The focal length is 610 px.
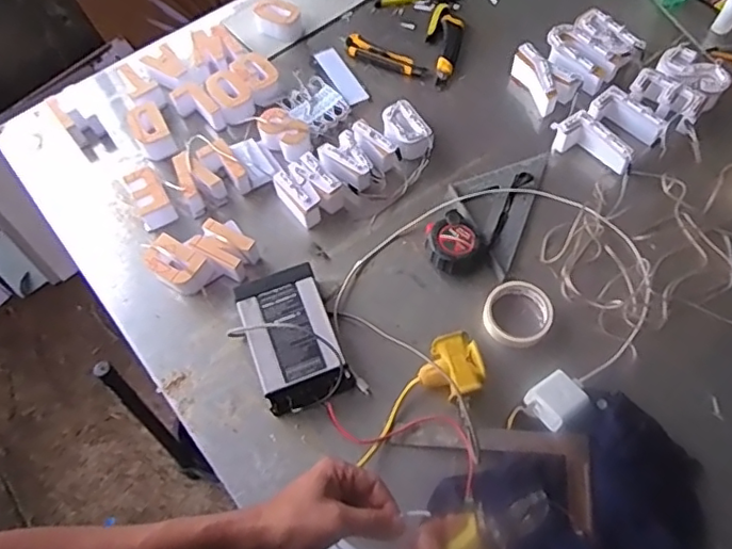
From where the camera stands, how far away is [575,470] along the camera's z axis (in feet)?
2.312

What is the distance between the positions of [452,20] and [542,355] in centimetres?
65.2

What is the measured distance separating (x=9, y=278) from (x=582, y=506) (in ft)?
5.850

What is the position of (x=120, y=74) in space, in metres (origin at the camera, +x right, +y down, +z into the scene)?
(-0.425, -0.348, 1.063)

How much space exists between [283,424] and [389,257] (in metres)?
0.286

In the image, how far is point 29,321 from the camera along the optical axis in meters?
1.786

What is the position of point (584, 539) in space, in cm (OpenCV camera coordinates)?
(24.5, 29.7, 67.1)

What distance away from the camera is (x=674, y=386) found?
0.781 m

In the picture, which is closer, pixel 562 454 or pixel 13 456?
pixel 562 454

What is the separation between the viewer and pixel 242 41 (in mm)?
1118

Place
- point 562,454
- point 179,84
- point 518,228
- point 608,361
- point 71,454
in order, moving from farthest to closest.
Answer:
point 71,454 > point 179,84 > point 518,228 > point 608,361 > point 562,454

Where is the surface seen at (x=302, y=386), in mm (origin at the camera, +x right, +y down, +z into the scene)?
(-81, 142, 774)

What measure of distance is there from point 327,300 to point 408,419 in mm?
204

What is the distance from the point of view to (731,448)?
0.738m

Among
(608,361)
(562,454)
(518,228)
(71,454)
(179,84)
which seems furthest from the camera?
(71,454)

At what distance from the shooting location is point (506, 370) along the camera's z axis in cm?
81.6

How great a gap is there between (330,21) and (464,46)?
254 millimetres

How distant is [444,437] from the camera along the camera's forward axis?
76.0 centimetres

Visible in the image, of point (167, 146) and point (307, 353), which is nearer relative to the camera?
point (307, 353)

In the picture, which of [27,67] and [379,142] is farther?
[27,67]

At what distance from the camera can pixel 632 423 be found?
0.724 m

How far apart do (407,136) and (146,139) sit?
1.356ft

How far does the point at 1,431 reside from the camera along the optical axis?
165.7 cm
